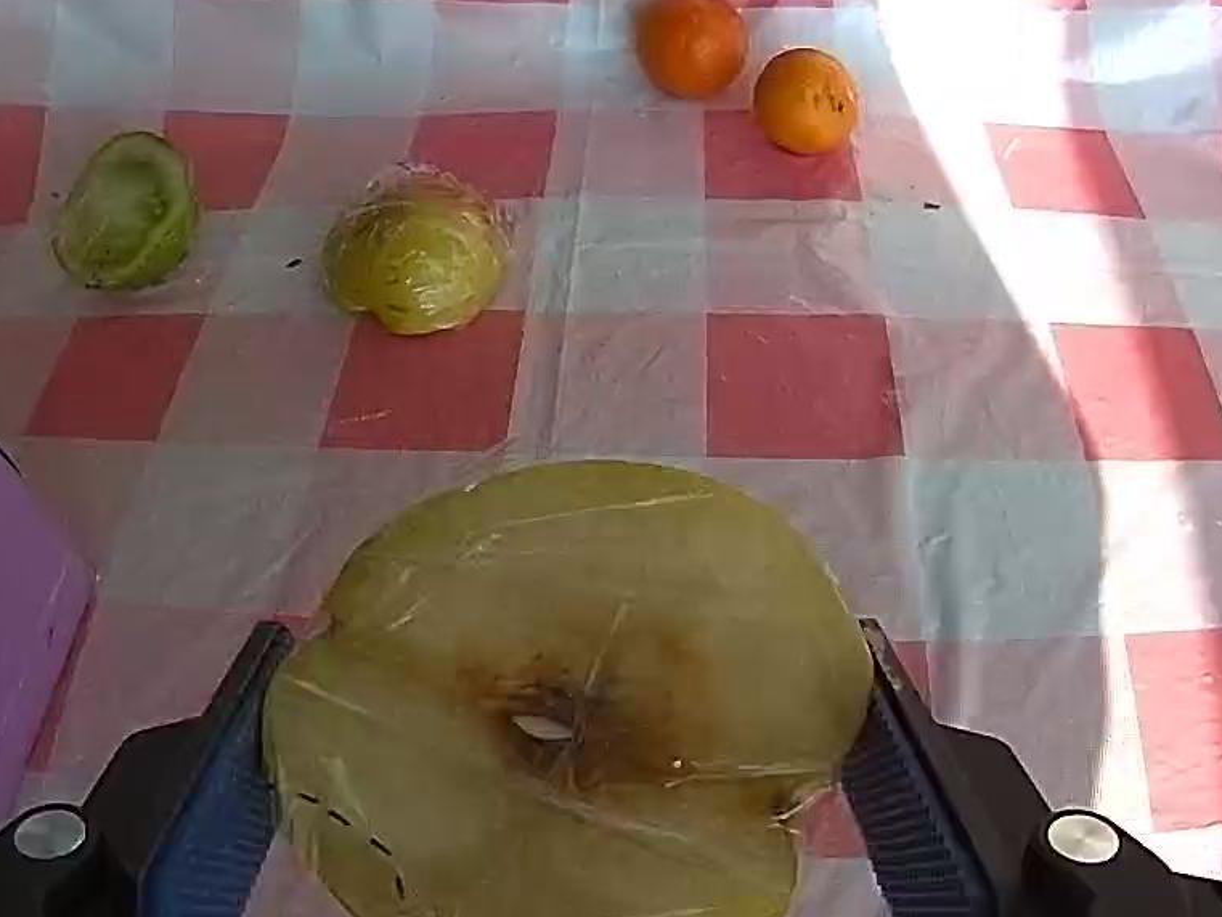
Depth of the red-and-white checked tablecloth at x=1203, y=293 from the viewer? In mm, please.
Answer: ~299 millimeters
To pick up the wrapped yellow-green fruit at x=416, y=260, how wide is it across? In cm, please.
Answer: ~5.7 centimeters
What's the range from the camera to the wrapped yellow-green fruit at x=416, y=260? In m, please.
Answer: ~0.302 meters
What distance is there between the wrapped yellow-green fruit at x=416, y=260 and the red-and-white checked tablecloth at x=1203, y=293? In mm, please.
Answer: ~273 millimeters
